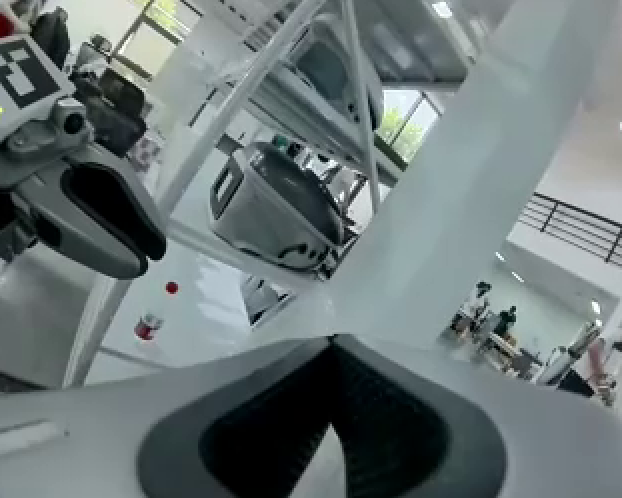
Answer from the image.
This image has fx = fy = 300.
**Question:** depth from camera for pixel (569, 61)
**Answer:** 52.7 centimetres.

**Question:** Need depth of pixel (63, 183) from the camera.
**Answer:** 18.1 centimetres.

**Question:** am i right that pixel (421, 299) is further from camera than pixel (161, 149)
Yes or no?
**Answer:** No.

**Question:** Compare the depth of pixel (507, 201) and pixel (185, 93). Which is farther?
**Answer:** Pixel (185, 93).

